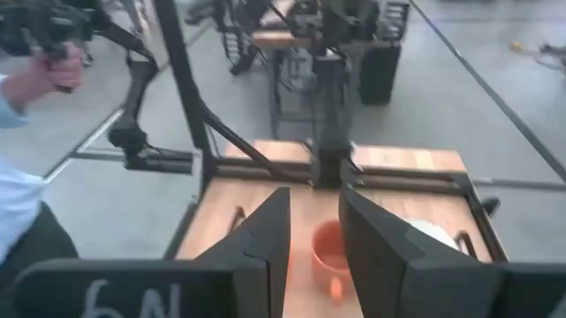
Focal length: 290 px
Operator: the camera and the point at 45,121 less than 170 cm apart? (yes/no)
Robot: No
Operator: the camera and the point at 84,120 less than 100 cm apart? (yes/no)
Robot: No
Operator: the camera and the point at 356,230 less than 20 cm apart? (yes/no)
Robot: Yes
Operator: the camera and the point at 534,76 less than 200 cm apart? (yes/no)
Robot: No
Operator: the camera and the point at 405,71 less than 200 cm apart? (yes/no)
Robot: No
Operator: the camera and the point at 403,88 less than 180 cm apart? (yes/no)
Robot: No
